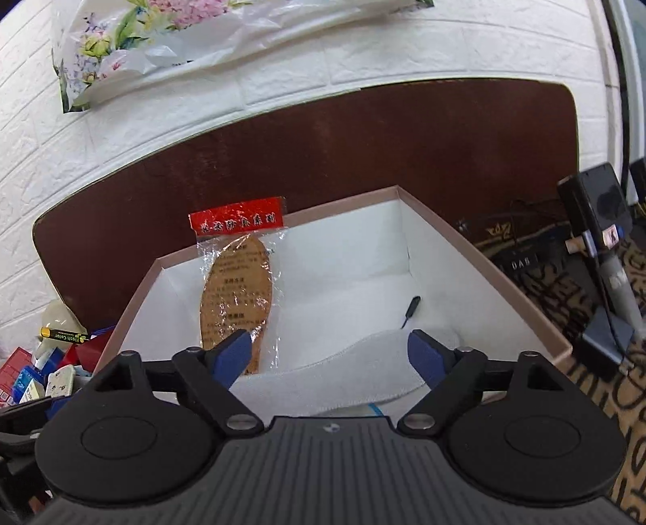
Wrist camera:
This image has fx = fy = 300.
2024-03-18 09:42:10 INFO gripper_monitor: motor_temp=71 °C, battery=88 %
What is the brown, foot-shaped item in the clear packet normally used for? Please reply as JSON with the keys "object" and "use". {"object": "shoe insole", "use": "placed inside a shoe to cushion the foot"}
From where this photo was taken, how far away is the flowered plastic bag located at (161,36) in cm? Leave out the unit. 21.8
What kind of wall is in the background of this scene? A white brick-patterned wall
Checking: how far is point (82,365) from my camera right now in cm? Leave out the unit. 25.9
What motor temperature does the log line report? 71 °C
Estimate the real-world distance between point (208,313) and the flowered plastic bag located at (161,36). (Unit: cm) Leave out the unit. 31.0
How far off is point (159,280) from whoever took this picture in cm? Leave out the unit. 30.3
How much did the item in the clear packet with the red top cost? I can't tell its price from the photo.
